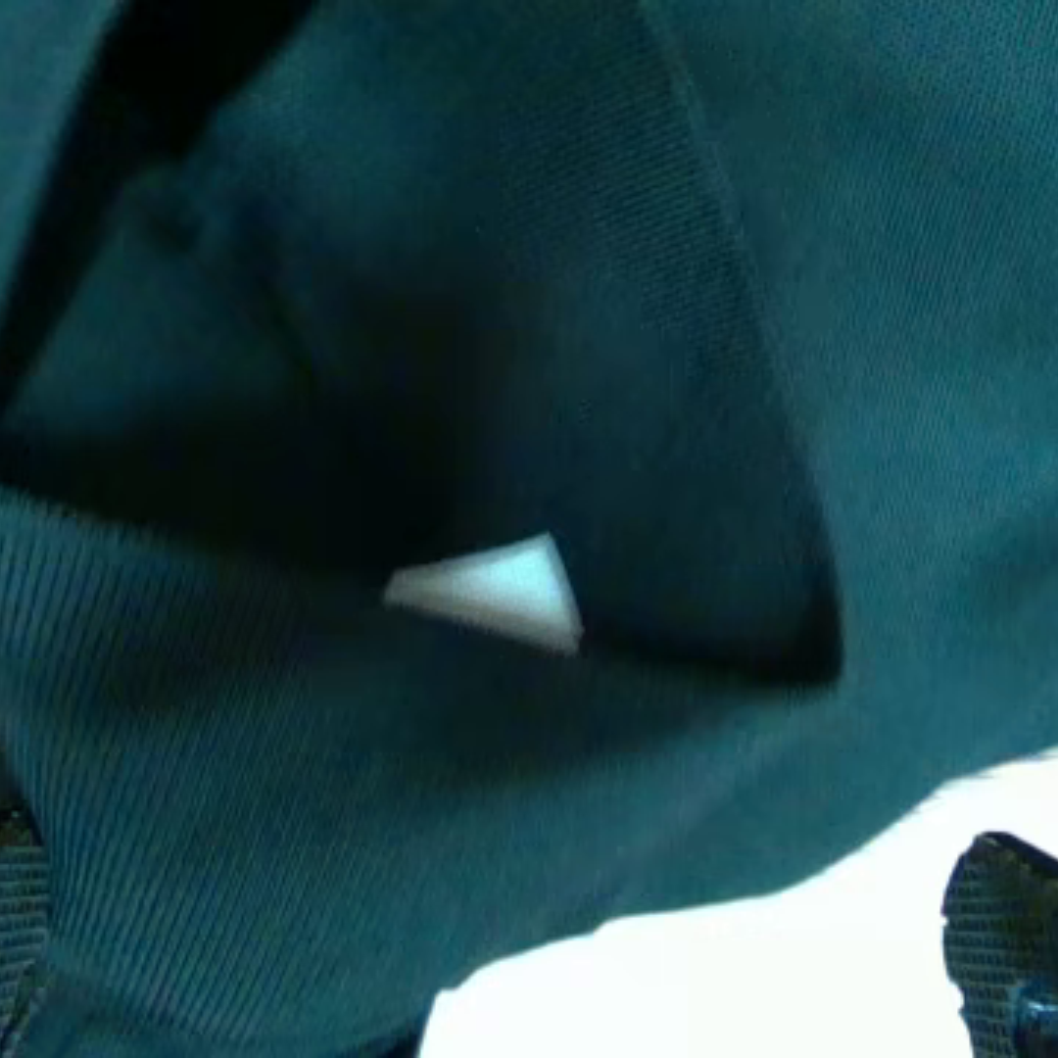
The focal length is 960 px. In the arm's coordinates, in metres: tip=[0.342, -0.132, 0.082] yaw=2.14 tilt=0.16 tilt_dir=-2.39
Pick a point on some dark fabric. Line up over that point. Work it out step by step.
Dark fabric: pixel (824, 304)
Going straight down, the gripper lands at: (498, 790)
Error right in the picture ~ 0.047 m
Error up in the picture ~ 0.051 m
Picture right, in the arm's axes = (cos(yaw), sin(yaw)) = (cos(2.14), sin(2.14)) = (-0.539, 0.842)
Picture up, in the arm's axes = (-sin(yaw), cos(yaw)) = (-0.842, -0.539)
Move = error right * picture right + error up * picture up = 0.047 * (-0.539, 0.842) + 0.051 * (-0.842, -0.539) = (-0.068, 0.012) m
New position = tip + move = (0.342, -0.132) + (-0.068, 0.012) = (0.274, -0.120) m
Distance to move = sqrt((-0.068)**2 + 0.012**2) = 0.069 m
Already lined up (within 0.02 m)? 0.069 >= 0.02, so no
